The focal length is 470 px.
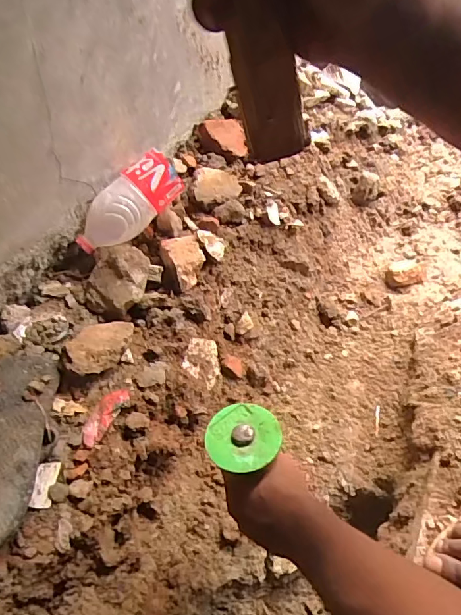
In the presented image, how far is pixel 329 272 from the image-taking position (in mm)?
1022

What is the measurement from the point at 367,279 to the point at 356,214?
0.205 m

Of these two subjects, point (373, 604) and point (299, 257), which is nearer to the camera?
point (373, 604)

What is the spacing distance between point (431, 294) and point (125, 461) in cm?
73.0

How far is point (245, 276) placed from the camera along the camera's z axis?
88.7 centimetres

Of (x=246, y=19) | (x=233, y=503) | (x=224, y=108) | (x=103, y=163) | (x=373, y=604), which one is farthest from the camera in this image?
(x=224, y=108)

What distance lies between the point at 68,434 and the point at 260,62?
0.493m

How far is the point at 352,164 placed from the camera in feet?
4.039

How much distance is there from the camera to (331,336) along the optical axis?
89.2 centimetres

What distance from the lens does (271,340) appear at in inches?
34.15

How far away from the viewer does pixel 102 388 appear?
25.40 inches

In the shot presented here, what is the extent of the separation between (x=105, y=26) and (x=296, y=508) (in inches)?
27.48

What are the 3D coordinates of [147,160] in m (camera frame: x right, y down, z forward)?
(-0.136, -0.239, 0.760)

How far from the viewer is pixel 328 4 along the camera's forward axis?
0.741ft

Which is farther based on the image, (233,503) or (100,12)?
(100,12)

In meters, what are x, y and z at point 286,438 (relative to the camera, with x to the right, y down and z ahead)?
(0.088, 0.205, 0.732)

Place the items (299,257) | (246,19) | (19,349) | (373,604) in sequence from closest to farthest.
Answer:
(246,19), (373,604), (19,349), (299,257)

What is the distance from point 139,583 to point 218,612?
0.127 metres

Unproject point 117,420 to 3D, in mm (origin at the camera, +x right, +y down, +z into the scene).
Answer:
(-149, 149, 616)

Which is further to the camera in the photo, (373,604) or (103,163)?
(103,163)

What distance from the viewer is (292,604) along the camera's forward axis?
631mm

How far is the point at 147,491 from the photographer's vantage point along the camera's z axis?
616 millimetres

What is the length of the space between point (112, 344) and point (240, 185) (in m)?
0.444
